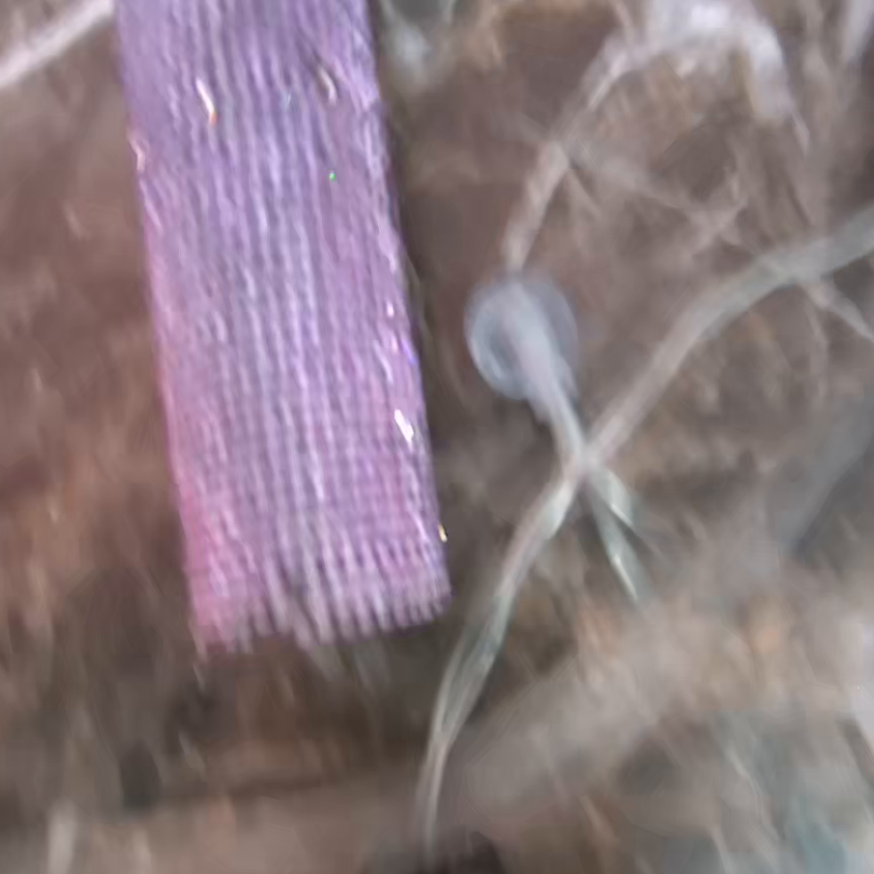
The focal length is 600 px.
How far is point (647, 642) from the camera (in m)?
0.10
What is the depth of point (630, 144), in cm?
10.3
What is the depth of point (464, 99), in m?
0.11
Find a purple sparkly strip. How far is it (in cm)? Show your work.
Location: (248, 60)
Edge pixels: (153, 314), (403, 280)
Span in pixels = √((403 - 153)² + (314 - 280)²) = 252 px
True span ≈ 3.5 cm
Distance from the camera = focal length × true span / span in pixels = 600 × 3.5 / 252 = 8.3 cm
